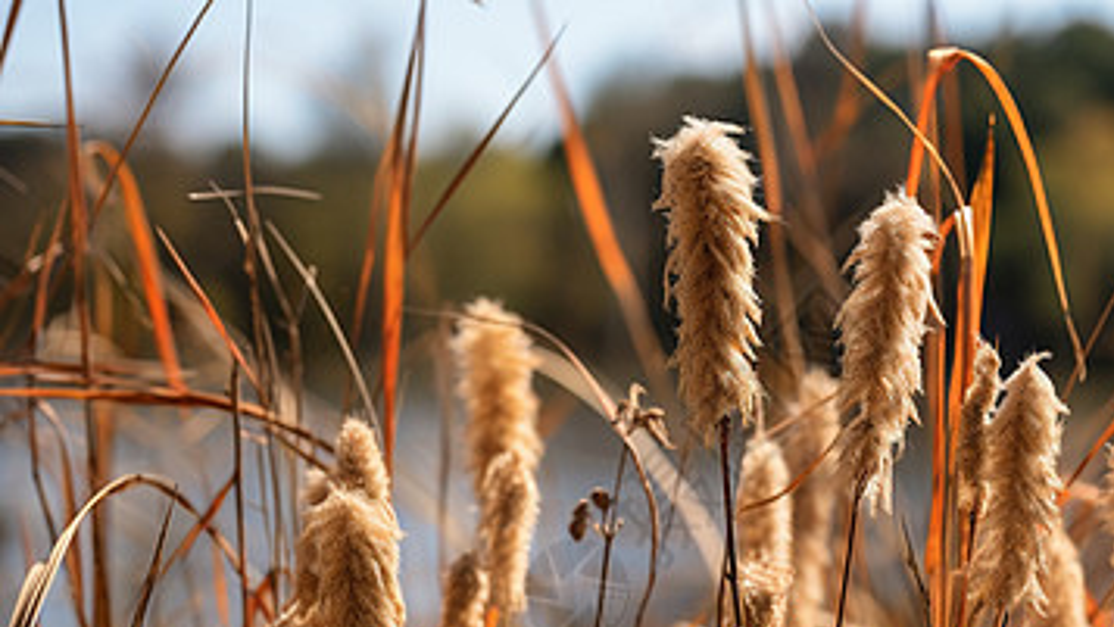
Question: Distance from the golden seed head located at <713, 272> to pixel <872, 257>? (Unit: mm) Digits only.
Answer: 73

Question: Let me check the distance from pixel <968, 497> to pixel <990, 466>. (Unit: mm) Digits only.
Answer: 43

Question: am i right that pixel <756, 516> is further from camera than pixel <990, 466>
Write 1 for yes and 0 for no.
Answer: 1

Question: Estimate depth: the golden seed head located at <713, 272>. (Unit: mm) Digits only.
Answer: 956

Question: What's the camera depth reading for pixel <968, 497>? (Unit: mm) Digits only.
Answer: 1032

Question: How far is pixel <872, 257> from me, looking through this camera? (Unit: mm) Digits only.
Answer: 960

